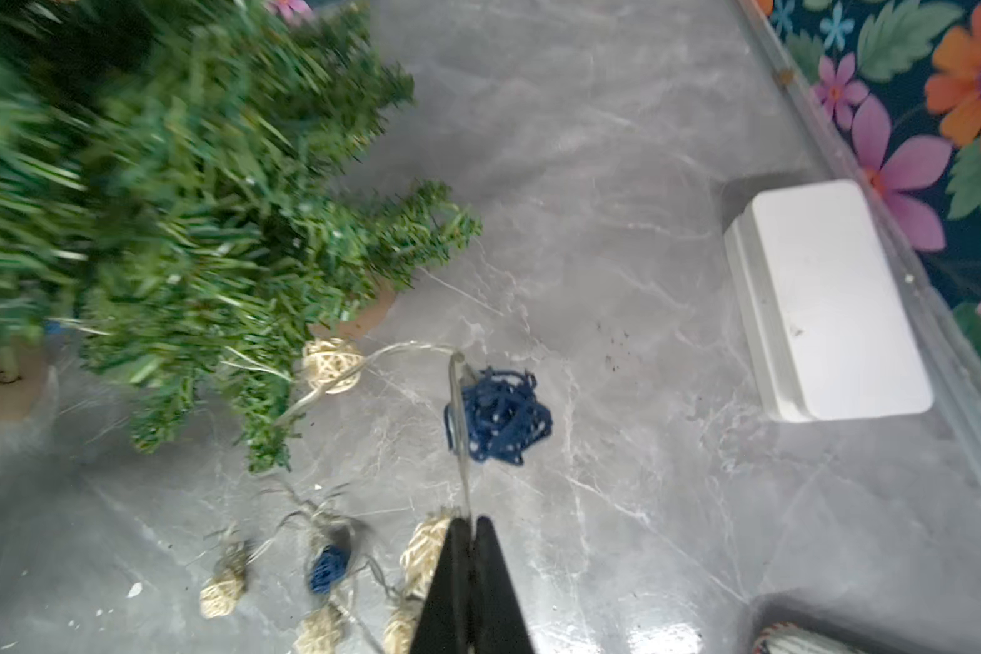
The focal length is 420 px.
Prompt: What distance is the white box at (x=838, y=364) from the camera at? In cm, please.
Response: about 25 centimetres

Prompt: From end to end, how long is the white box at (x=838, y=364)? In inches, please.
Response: about 6 inches

